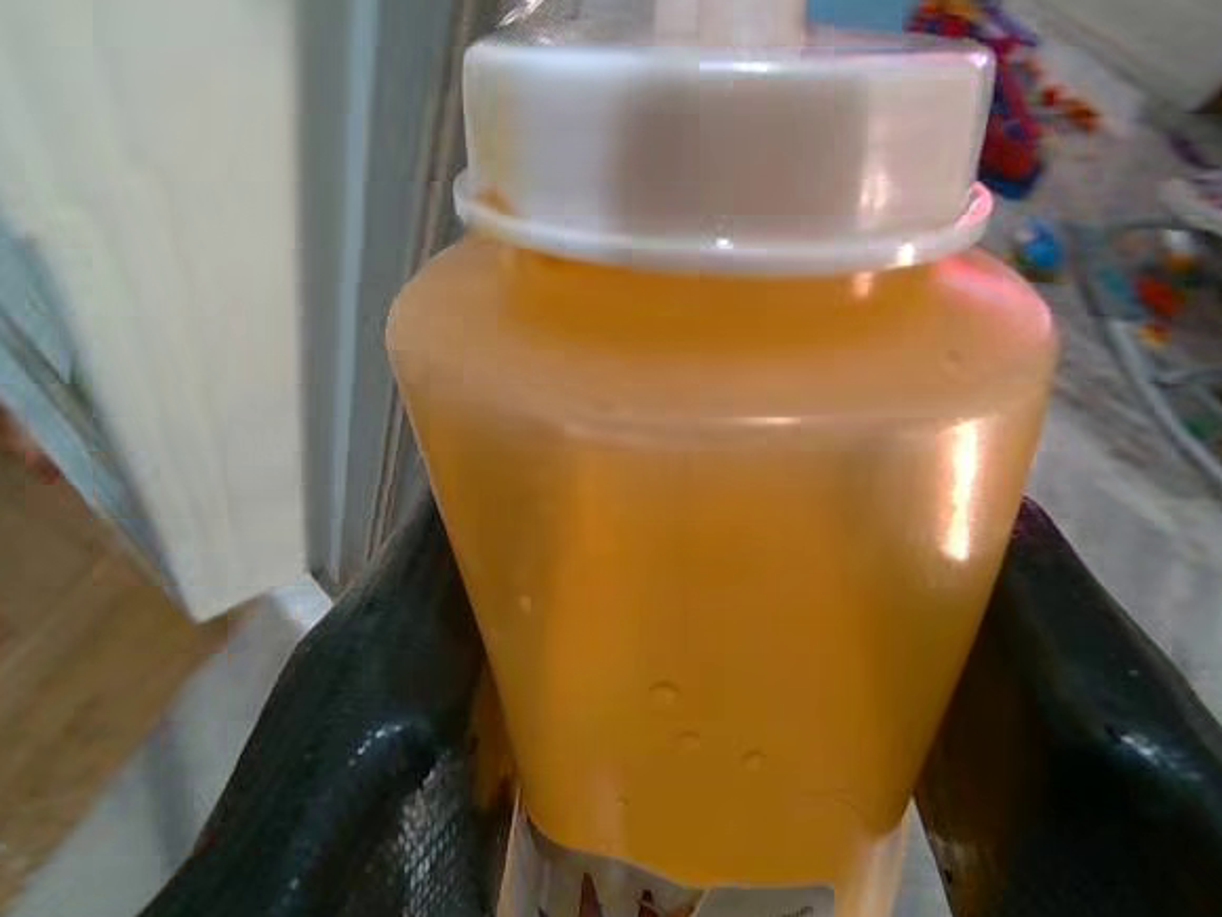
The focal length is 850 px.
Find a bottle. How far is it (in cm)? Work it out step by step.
Pixel: (696, 660)
Edges: (411, 417), (1041, 417)
Size in pixels = 1041 - 411 = 630 px
Physical size ≈ 4.4 cm
Depth = focal length * physical size / size in pixels = 850 * 4.4 / 630 = 5.9 cm
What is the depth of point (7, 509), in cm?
84.0
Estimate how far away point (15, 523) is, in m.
0.833
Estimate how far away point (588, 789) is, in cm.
6.6
